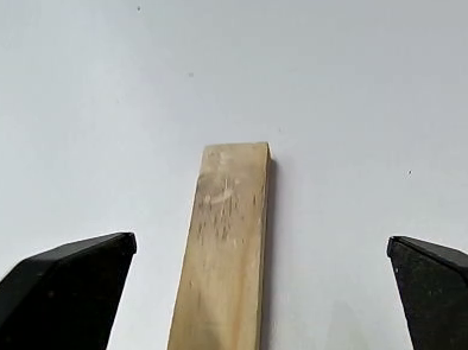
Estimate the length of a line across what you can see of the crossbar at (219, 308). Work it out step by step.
Physical size ≈ 2.7 cm
Edge pixels: (175, 306), (260, 311)
Apparent size = sqrt((260 - 175)^2 + (311 - 306)^2) = 85 px
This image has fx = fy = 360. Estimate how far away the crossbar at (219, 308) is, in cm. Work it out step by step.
Distance = focal length * physical size / apparent size = 360 * 2.7 / 85 = 11.4 cm
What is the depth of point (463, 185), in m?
0.14
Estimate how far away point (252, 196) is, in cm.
13.1
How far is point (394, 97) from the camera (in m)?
0.17
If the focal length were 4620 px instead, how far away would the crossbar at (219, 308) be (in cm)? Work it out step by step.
Distance = focal length * physical size / apparent size = 4620 * 2.7 / 85 = 146.8 cm
